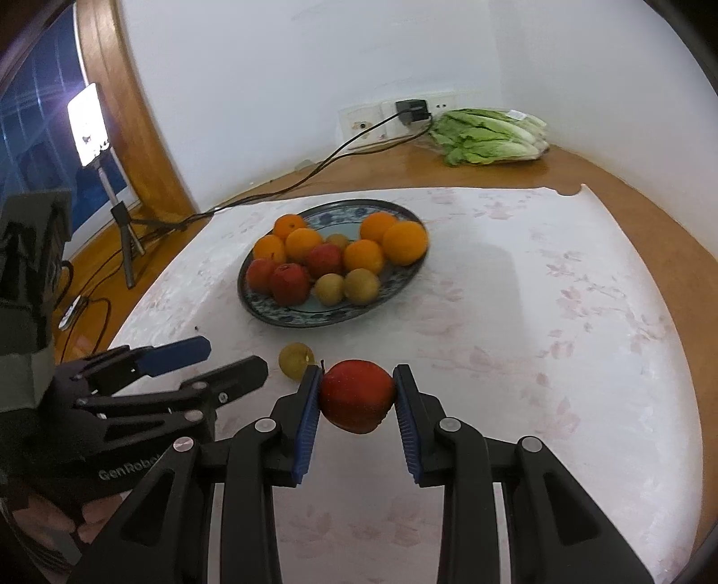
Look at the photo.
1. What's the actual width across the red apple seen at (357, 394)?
The real-world width of the red apple seen at (357, 394) is close to 2.9 cm.
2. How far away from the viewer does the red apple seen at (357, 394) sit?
The estimated depth of the red apple seen at (357, 394) from the camera is 10.1 cm.
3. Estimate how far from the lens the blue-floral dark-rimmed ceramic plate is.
The estimated depth of the blue-floral dark-rimmed ceramic plate from the camera is 29.6 cm.
